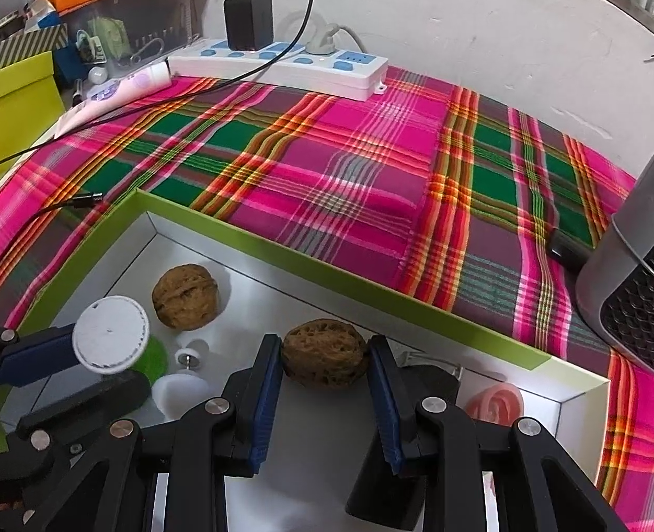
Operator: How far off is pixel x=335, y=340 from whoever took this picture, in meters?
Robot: Roughly 0.106m.
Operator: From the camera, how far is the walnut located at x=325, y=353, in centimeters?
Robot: It's roughly 10.3cm from the lens.
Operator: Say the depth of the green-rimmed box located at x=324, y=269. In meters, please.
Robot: The depth is 0.117m.
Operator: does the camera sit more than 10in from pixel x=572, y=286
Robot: No
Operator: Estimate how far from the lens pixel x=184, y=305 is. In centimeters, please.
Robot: About 11.9cm from the camera.
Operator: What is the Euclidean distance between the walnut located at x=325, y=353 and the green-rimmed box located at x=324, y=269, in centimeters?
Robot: Just about 3.1cm.
